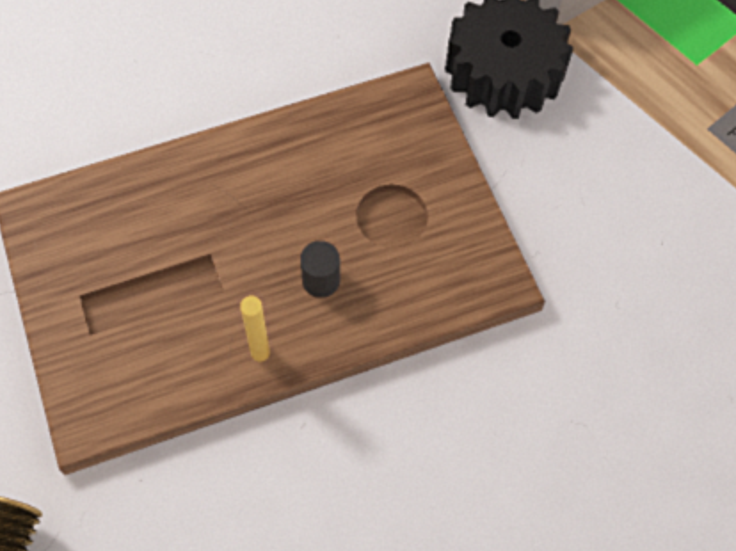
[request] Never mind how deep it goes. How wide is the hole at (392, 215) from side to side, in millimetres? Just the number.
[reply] 26
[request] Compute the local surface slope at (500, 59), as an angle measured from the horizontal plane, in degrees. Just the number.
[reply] 0
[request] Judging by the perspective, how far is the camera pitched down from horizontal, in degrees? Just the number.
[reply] 65
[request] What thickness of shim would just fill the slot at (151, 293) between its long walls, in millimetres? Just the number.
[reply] 16
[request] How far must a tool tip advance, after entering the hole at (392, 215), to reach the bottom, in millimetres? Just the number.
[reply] 5
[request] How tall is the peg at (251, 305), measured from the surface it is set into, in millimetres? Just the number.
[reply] 41
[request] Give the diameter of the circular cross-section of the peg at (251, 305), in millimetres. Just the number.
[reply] 6
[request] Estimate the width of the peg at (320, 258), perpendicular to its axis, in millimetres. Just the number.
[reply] 14
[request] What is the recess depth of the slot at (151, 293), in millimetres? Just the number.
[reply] 5
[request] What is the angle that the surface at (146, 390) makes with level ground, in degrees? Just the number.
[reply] 0
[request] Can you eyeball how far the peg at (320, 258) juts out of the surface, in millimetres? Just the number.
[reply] 18
